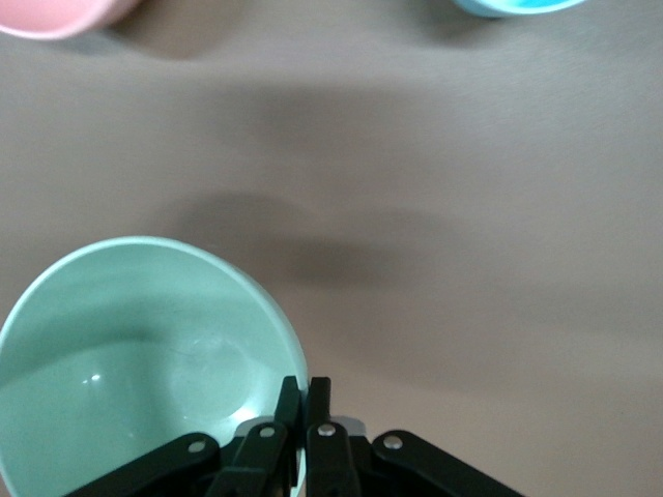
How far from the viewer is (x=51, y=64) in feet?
0.84

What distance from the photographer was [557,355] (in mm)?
273

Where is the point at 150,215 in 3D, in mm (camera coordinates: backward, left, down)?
(-286, 131, -25)

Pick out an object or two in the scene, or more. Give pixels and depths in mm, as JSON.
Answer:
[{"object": "pale sage green bowl", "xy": [136, 362], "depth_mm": 194}]

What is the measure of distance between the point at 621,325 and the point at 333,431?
23.4 centimetres

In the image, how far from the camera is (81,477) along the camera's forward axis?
17.4 cm

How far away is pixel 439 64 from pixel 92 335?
22.2 centimetres

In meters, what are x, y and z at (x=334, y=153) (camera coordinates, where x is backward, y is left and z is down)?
(-0.247, 0.000, -0.059)

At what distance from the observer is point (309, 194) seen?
0.26m

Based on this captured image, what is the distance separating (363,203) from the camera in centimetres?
25.6

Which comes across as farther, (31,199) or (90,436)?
(31,199)

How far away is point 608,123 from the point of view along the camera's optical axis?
215mm

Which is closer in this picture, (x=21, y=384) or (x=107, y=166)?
(x=21, y=384)

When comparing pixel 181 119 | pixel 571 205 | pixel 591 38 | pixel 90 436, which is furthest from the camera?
pixel 181 119

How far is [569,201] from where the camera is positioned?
9.22 inches

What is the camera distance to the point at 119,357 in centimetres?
19.0

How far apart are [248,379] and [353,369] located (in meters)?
0.12

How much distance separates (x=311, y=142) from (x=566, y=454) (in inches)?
11.76
